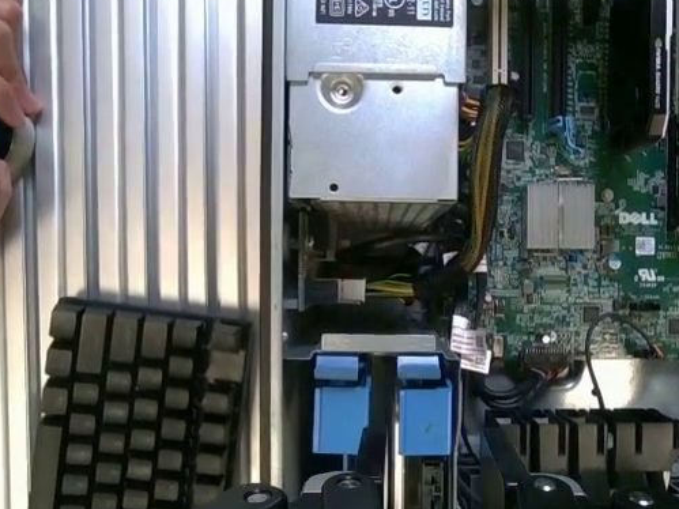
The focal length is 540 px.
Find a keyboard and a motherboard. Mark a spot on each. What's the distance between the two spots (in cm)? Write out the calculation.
Keyboard: at (138, 437), depth ≈ 33.1 cm
Motherboard: at (666, 198), depth ≈ 35.4 cm
Offset across the image ≈ 37.3 cm
Depth offset = 35.4 - 33.1 = 2.3 cm
Straight-line distance = √(offset across the image² + depth offset²) = √(37.3² + 2.3²) = 37.4 cm
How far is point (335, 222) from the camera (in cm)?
26.5
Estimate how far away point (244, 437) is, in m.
0.35
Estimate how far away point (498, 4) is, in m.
0.33
